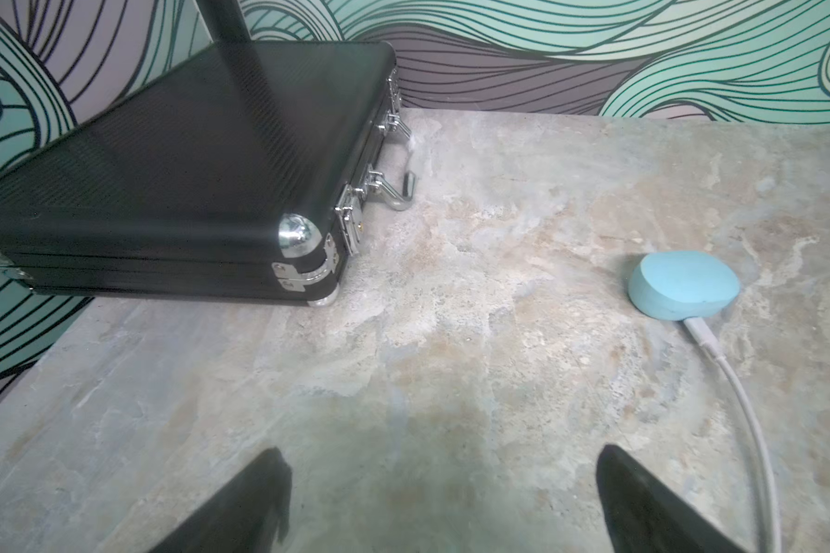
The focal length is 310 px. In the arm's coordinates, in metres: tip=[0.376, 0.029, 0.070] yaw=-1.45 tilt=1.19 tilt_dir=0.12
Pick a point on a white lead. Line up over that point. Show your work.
White lead: at (752, 421)
Going straight down, the gripper lands at: (440, 498)
Gap right in the picture ≈ 0.161 m
Gap up in the picture ≈ 0.030 m
Picture right, in the arm's axes = (cos(yaw), sin(yaw)) = (cos(-1.45), sin(-1.45)) = (0.121, -0.993)
Picture up, in the arm's axes = (-sin(yaw), cos(yaw)) = (0.993, 0.121)
Move = gap right × picture right + gap up × picture up = 0.161 × (0.121, -0.993) + 0.030 × (0.993, 0.121) = (0.049, -0.156) m
Goal = tip + move = (0.376, 0.029) + (0.049, -0.156) = (0.425, -0.127) m
Length of the move = √(0.049² + (-0.156)²) = 0.164 m
Lined up before moving (within 0.02 m)? 0.164 ≥ 0.02, so no
